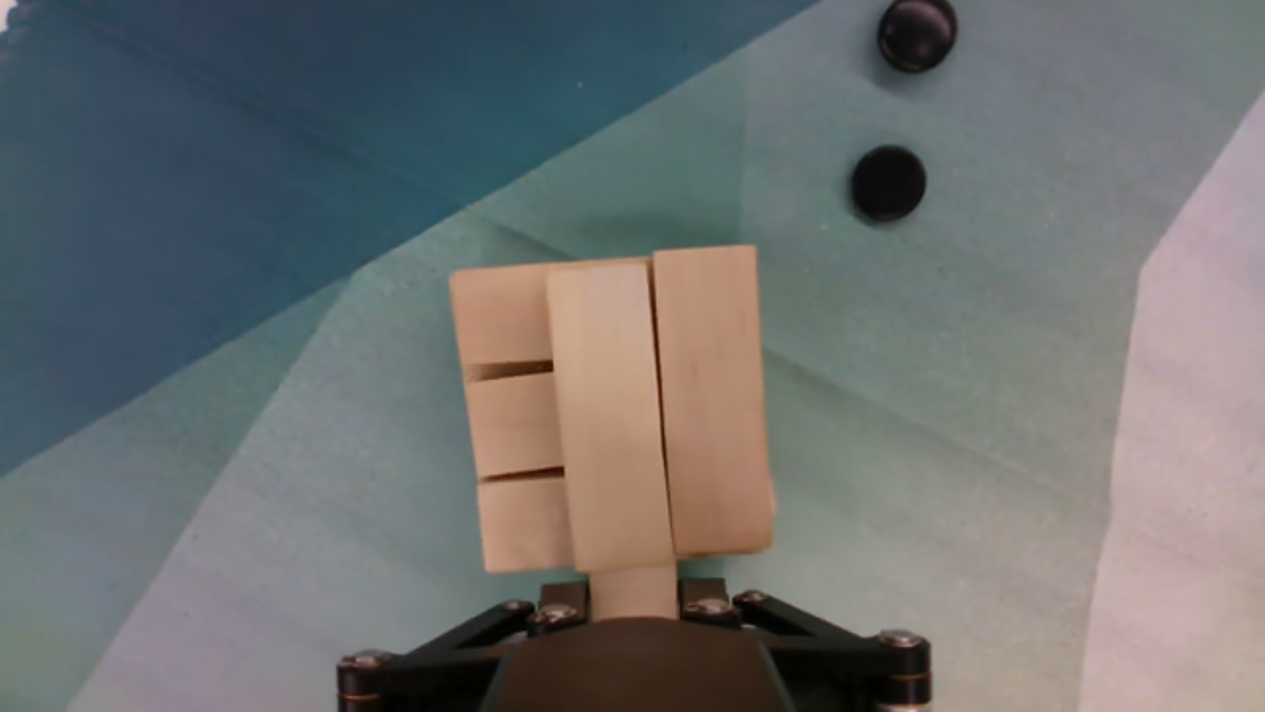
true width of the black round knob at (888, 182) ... 2.2 cm
